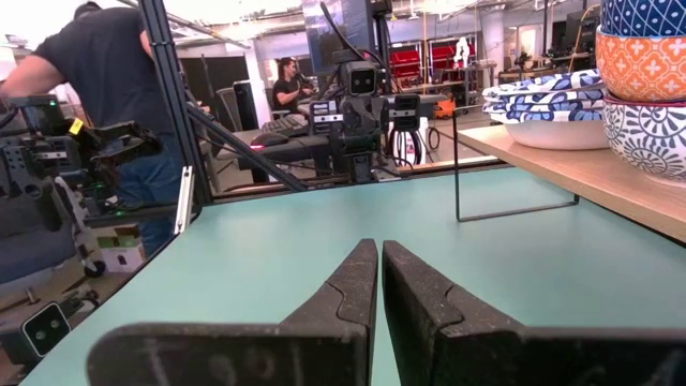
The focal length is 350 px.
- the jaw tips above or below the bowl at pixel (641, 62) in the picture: below
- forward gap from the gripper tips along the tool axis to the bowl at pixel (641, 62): 0.131 metres
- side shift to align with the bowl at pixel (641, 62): 0.167 metres right
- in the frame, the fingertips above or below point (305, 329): above
